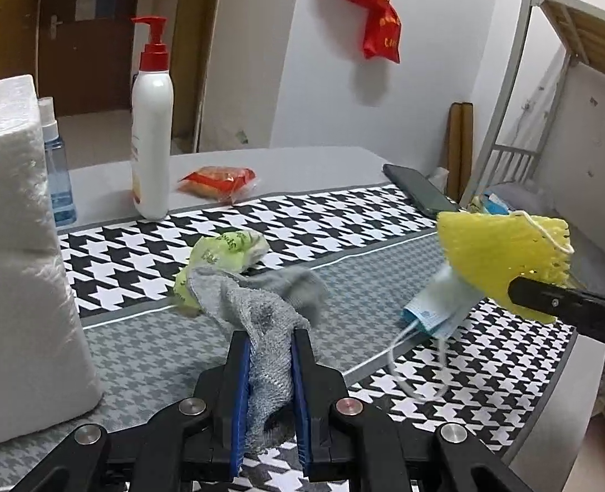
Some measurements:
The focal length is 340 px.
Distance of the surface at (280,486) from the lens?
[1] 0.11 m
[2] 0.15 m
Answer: [2]
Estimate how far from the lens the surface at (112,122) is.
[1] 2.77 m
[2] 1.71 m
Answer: [1]
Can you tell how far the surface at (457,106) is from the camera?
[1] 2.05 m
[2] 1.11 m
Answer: [1]
